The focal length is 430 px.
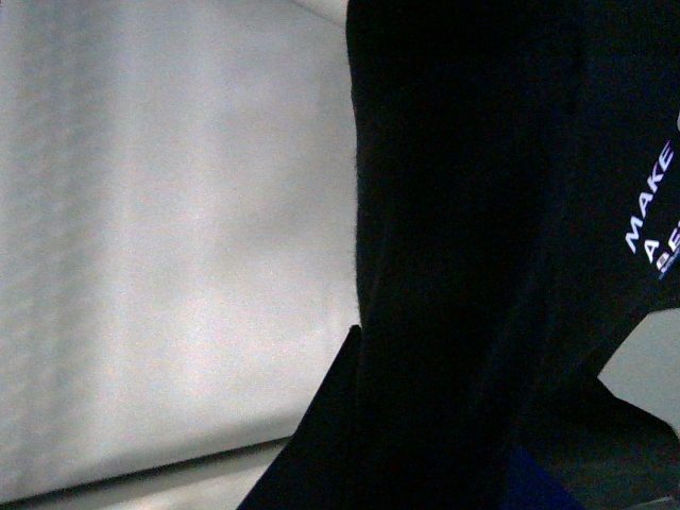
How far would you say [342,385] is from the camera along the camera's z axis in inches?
2.81

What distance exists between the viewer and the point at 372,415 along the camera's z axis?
7.0 centimetres

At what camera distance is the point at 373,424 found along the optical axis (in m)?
0.069

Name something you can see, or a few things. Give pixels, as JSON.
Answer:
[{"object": "T-shirt", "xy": [478, 214]}]
